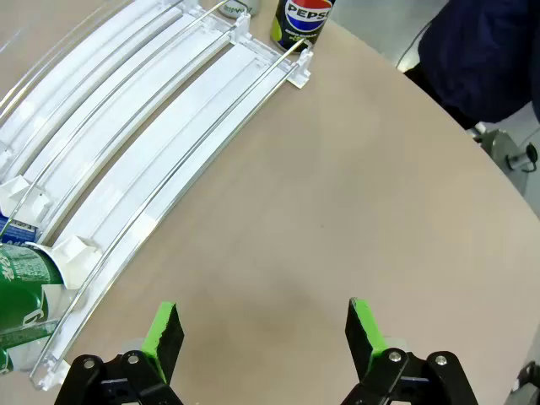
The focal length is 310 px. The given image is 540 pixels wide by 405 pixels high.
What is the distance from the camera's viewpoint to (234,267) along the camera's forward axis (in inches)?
9.77

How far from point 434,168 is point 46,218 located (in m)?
0.390

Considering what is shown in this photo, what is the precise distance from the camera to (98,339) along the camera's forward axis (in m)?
0.215

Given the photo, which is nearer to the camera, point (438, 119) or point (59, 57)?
point (59, 57)

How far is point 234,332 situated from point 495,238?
321 millimetres

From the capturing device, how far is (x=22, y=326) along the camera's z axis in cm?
12.1

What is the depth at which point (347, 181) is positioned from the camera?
280 millimetres

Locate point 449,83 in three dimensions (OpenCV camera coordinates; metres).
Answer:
(0.390, -0.278, 0.553)

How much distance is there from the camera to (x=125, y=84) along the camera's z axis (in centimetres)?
25.7

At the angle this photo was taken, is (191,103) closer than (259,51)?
Yes

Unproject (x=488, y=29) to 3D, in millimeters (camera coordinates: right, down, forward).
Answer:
(408, -339, 398)

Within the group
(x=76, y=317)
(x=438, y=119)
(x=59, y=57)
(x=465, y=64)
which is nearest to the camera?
(x=76, y=317)

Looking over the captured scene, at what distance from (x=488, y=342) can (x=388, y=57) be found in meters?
1.591

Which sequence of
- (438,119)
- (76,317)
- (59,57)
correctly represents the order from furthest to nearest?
(438,119), (59,57), (76,317)

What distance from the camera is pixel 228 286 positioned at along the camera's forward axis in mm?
244

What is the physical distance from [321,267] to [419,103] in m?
0.227

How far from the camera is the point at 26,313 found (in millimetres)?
122

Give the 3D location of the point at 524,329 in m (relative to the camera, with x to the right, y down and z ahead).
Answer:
(0.348, 0.164, 0.294)

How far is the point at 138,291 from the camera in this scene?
23.0cm

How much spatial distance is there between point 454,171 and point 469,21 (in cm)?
38.9

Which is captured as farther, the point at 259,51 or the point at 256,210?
the point at 259,51

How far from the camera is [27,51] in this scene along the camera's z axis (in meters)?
0.250

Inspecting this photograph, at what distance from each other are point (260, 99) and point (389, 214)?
16.5 centimetres
